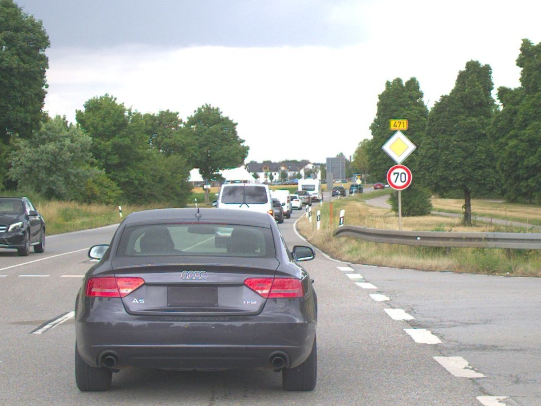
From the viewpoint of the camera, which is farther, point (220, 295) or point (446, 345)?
point (446, 345)

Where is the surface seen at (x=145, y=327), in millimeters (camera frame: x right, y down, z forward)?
(-855, 846, 10425)

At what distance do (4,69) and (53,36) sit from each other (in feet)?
10.2

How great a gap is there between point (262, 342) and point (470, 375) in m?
3.16

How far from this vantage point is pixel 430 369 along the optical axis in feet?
43.9

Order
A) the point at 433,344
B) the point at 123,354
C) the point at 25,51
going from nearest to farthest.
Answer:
the point at 123,354
the point at 433,344
the point at 25,51

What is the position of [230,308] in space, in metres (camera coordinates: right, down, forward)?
(-0.28, 0.72, 10.53)

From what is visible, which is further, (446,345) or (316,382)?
(446,345)

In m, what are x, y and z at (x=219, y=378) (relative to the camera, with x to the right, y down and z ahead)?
(-0.36, 1.23, 10.72)

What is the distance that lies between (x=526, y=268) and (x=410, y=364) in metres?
14.9

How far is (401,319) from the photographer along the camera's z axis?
18781 millimetres

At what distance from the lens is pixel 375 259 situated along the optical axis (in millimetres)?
33869

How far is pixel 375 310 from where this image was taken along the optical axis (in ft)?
65.6

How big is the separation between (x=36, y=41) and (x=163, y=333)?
174ft

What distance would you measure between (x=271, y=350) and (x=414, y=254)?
22.4 meters

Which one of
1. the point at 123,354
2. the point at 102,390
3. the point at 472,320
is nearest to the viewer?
the point at 123,354

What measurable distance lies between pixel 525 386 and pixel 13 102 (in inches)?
2021

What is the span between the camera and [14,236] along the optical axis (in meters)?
38.7

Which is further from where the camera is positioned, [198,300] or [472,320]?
[472,320]

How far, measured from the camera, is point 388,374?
12961 millimetres

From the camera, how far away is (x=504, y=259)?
29.0 metres

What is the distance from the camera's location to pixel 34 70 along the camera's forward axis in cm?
6167

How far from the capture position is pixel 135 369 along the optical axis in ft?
34.2
